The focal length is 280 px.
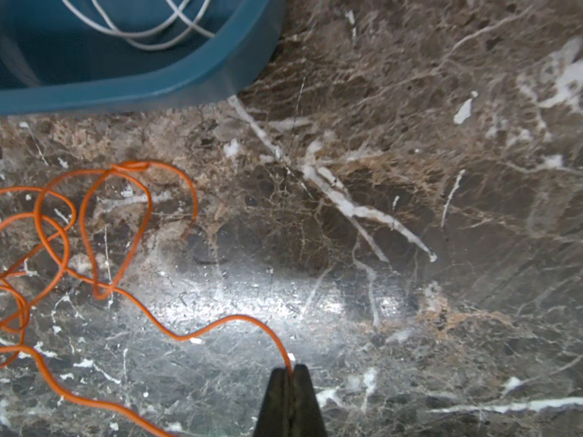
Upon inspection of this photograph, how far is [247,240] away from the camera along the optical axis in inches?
5.89

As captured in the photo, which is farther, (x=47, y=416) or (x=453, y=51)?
(x=47, y=416)

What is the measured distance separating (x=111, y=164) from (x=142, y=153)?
0.018m

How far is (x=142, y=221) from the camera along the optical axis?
15.2cm

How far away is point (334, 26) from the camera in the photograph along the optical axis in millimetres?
130

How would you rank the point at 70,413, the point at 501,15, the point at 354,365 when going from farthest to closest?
1. the point at 70,413
2. the point at 354,365
3. the point at 501,15

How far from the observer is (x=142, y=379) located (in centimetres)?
16.9

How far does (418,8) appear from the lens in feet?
0.413

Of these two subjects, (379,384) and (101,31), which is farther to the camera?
(379,384)

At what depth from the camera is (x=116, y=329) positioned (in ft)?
0.539

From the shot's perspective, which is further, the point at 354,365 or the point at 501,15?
the point at 354,365

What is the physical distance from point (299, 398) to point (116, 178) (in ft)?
0.451

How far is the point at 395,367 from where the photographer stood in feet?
0.510

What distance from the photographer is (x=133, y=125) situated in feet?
0.472

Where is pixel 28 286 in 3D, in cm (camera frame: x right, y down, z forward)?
(-15.5, 3.8, 16.4)

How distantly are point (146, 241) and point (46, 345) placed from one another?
0.095 metres

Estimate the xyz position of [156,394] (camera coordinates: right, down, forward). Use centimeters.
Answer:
(-8.3, 10.1, 17.0)

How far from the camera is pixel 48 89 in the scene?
0.078 m

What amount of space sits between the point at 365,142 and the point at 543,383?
157mm

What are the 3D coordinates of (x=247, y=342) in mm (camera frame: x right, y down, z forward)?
(-26, 67, 160)

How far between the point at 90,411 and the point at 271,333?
0.130 m

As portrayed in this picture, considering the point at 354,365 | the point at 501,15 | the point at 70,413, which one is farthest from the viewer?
the point at 70,413
